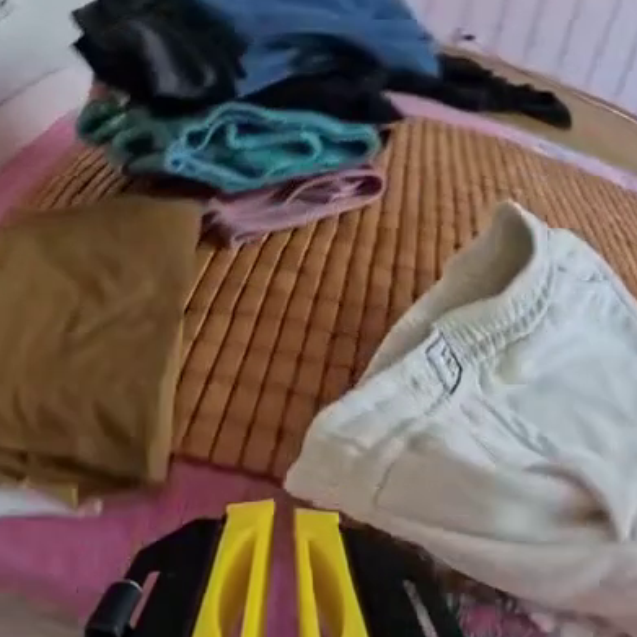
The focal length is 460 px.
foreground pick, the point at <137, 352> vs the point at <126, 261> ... The point at <137, 352>
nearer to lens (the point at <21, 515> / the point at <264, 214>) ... The point at <21, 515>
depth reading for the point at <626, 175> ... 980 mm
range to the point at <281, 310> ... 446 mm
